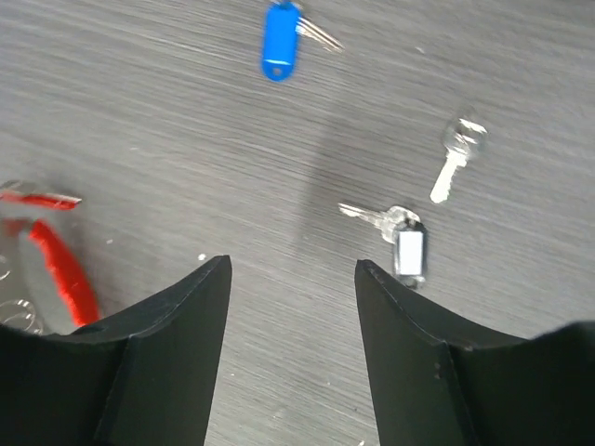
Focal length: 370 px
Question: Does the black-tagged key at column 408, row 249 come before or after the image centre in a right-to-left scan?
Answer: Before

Question: If x increases rightward in the image, is the image x of the blue-headed key at column 279, row 37 minus the image x of the plain silver key at column 456, row 161 negative or positive?
Answer: Negative

Question: If the robot visits the blue-headed key at column 279, row 37 first and then the black-tagged key at column 408, row 249, which way does it travel between them, left or right?
Answer: Right

